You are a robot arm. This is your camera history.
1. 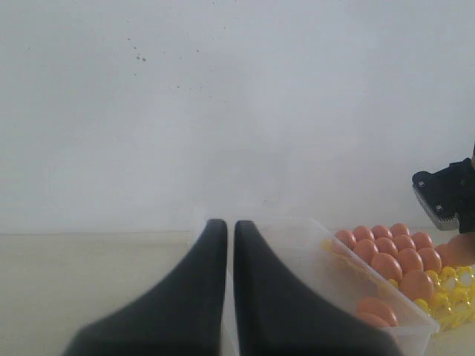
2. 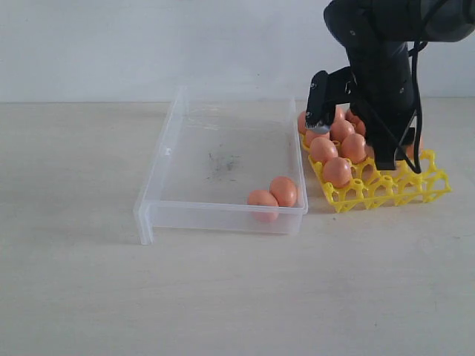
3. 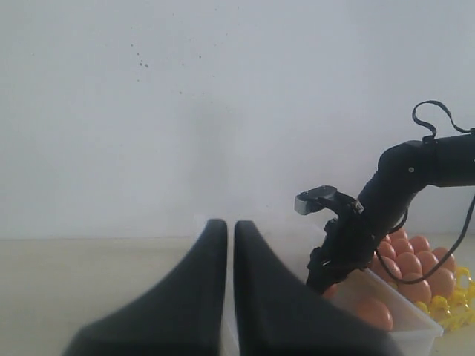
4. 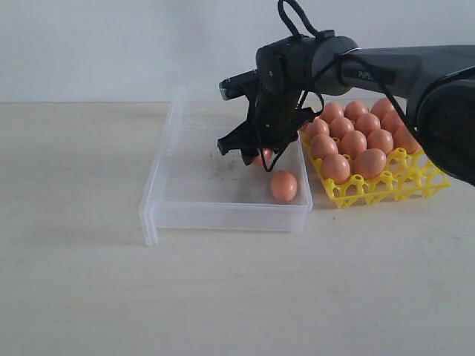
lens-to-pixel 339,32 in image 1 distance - 25 in.
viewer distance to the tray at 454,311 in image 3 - 20 in.
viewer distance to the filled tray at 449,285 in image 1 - 20 in.
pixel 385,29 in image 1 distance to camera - 26 in.
